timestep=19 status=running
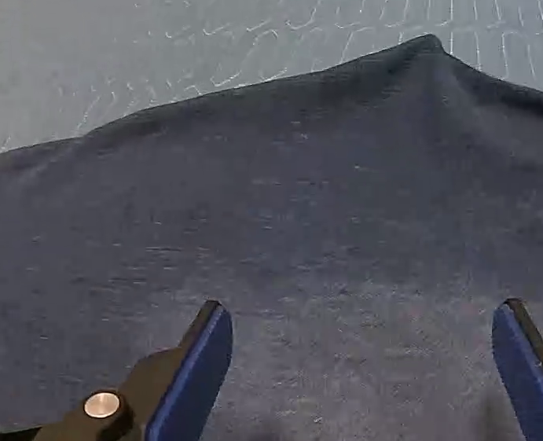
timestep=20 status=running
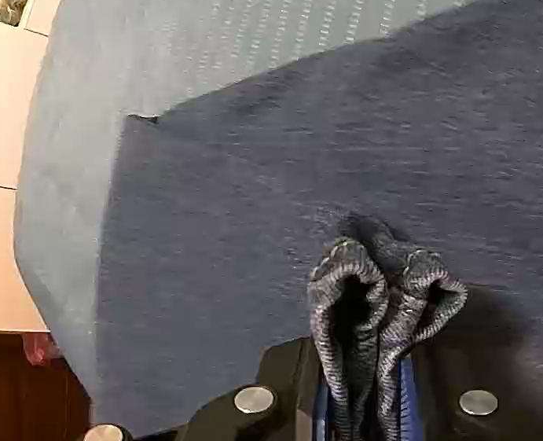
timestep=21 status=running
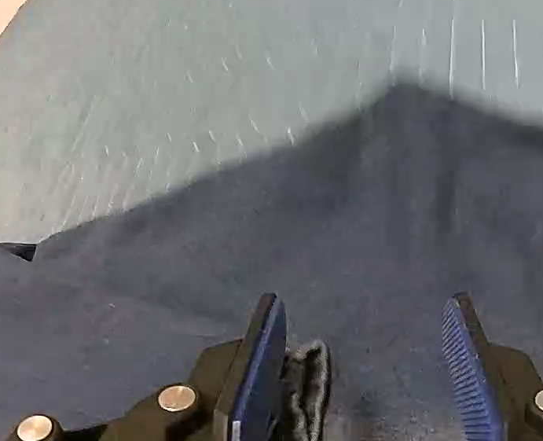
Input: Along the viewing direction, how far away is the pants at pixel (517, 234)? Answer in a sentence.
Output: Its depth is about 17.5 centimetres.
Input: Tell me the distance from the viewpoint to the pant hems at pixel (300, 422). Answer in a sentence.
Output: That's 17.9 centimetres.
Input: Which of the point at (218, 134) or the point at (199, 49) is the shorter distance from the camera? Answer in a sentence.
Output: That would be the point at (218, 134).
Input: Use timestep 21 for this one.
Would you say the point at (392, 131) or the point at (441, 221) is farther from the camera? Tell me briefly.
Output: Farther: the point at (392, 131)
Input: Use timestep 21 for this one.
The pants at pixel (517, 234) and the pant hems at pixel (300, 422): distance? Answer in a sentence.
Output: I get 11.4 centimetres.
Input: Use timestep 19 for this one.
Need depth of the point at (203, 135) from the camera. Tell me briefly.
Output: Approximately 26.1 centimetres.
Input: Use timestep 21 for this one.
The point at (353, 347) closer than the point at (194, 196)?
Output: Yes.
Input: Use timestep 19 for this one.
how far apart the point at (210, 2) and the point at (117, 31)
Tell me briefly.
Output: Close to 8.7 centimetres.
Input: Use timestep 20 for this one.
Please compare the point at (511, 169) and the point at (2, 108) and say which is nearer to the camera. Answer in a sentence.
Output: That would be the point at (511, 169).
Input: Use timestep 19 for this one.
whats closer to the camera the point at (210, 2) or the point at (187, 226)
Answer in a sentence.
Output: It's the point at (187, 226).
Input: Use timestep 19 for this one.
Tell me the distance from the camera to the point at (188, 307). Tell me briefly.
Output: 20.3 centimetres from the camera.
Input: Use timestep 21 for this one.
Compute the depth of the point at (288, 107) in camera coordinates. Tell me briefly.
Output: Roughly 28.4 centimetres.
